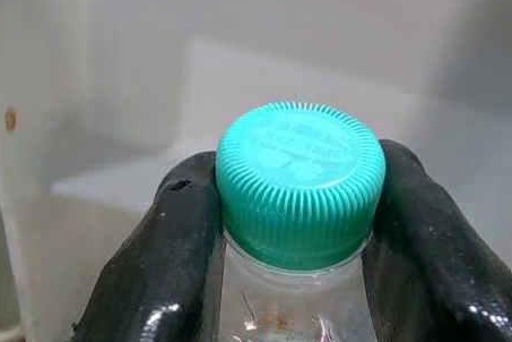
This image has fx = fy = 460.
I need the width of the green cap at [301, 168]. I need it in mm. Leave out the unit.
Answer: 28
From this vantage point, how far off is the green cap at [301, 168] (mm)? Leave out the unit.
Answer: 79
